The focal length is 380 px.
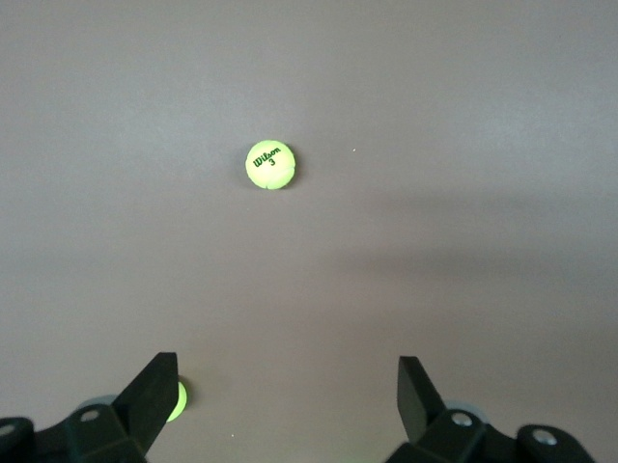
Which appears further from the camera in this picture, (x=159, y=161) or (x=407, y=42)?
(x=159, y=161)

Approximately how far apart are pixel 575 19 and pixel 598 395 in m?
0.59

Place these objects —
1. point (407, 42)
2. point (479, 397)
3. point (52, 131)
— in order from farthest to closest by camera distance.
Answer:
point (479, 397) > point (52, 131) > point (407, 42)

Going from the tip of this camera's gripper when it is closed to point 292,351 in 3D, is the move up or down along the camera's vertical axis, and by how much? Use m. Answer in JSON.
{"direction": "down", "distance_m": 0.130}

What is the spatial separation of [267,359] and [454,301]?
12.53 inches

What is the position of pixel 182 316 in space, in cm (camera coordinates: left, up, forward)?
(21.2, -13.3, 61.2)

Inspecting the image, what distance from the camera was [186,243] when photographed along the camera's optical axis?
0.59 metres

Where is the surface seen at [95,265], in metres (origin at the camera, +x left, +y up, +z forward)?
(0.349, -0.049, 0.599)

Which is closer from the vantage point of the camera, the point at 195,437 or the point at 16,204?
the point at 16,204

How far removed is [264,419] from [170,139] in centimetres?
48.8

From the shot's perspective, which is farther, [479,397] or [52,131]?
[479,397]

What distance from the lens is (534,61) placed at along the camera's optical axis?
20.62 inches

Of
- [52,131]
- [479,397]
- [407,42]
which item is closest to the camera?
[407,42]

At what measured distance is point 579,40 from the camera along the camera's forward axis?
518 millimetres

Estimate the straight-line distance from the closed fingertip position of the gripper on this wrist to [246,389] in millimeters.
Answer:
521

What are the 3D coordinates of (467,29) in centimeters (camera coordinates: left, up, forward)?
(-21.8, 28.8, 51.8)

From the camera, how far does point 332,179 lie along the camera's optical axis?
0.56 metres

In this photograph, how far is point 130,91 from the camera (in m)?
0.55

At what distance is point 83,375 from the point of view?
0.64 metres

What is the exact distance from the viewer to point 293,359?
24.49 inches

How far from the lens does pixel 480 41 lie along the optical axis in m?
0.52

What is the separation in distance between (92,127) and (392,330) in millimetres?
561

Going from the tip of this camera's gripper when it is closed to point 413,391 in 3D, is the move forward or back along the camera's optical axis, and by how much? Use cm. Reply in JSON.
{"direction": "back", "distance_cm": 4.0}

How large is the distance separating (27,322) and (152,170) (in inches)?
13.49

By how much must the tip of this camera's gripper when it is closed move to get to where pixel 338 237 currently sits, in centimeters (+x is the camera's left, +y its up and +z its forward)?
(-5.1, 5.9, 41.6)

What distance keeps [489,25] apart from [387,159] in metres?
0.23

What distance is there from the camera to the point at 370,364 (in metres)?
0.62
